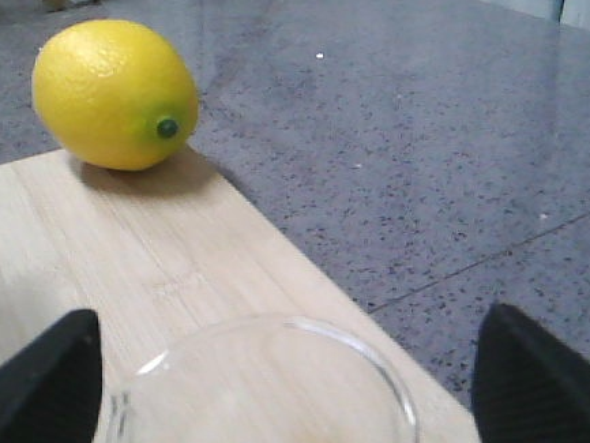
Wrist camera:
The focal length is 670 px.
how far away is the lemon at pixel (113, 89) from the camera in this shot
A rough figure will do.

27 centimetres.

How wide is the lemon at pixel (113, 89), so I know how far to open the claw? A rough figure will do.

6 centimetres.

